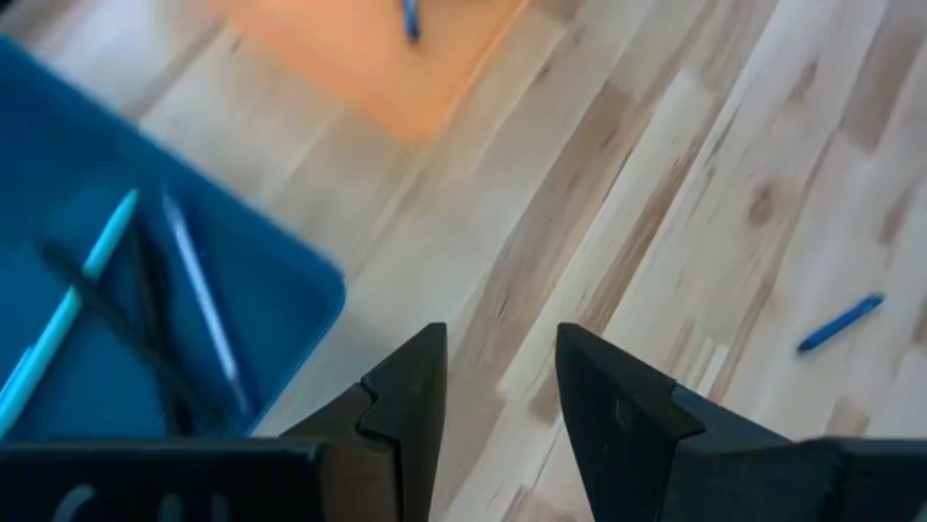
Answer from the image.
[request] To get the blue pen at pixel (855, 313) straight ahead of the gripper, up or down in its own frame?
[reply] down
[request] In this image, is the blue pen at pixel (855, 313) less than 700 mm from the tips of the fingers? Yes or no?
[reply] yes
